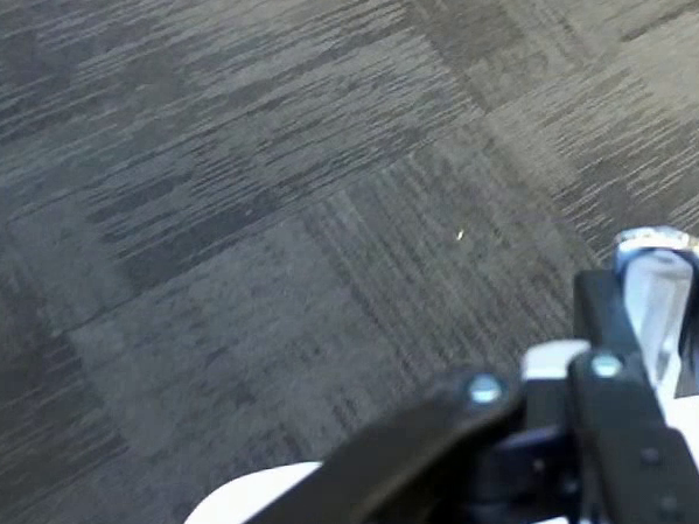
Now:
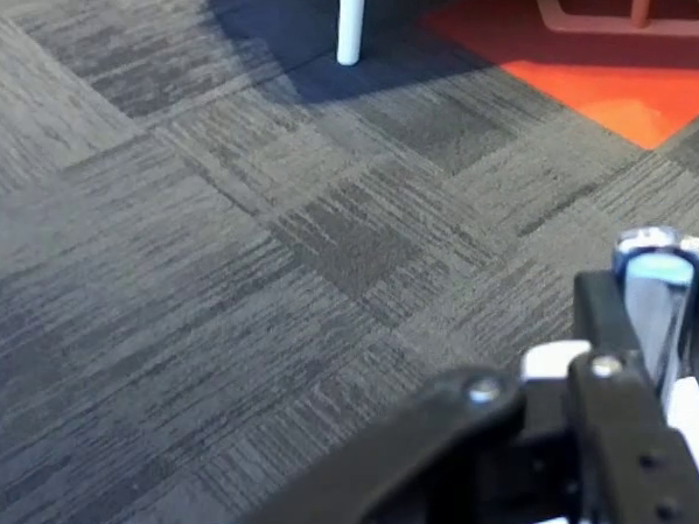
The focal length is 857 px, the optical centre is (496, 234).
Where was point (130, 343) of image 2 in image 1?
[247, 73]
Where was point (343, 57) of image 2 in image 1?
out of view
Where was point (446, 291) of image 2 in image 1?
[542, 84]
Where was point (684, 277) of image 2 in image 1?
moved
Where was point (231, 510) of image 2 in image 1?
[328, 251]
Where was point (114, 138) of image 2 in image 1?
out of view
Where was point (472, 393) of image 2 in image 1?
on the gripper
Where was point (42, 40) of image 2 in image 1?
out of view
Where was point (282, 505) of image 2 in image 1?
on the gripper
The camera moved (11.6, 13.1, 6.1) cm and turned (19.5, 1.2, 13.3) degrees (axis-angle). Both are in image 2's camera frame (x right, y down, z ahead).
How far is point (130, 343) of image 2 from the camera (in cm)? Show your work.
Same point in image 1: (247, 73)
Lens distortion: small
Corrected for the turn = (247, 73) rotated by (-19.5, -1.2, -13.3) degrees = (229, 430)
Parallax in x = 229 - 130 = 99 px
Pixels from centre = 229 - 496 = -267 px
Depth = (focal length · move right - pixels from centre · move ahead) / parallax = (857 · 11.6 - (-267) · 6.1) / 99 = (9941.2 - (-1628.7)) / 99 = 11569.9 / 99 = 116.9 cm
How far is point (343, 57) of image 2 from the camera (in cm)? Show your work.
Same point in image 1: out of view, so can't triangulate
Depth ≈ 171.7 cm
